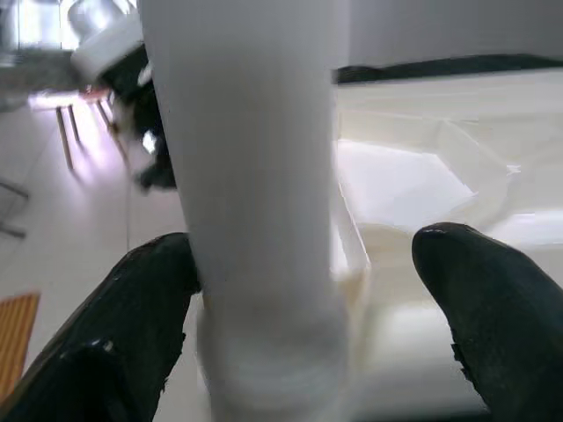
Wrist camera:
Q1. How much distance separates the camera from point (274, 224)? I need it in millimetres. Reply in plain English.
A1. The distance from the camera to point (274, 224) is 70mm.

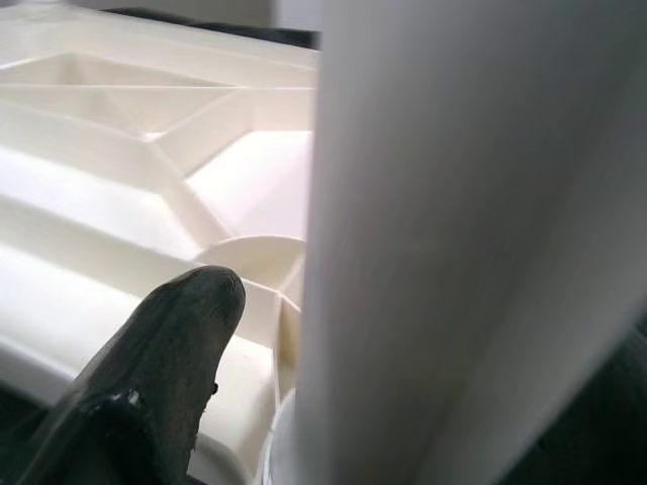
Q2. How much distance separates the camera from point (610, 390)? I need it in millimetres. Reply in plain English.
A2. The distance from the camera to point (610, 390) is 61mm.

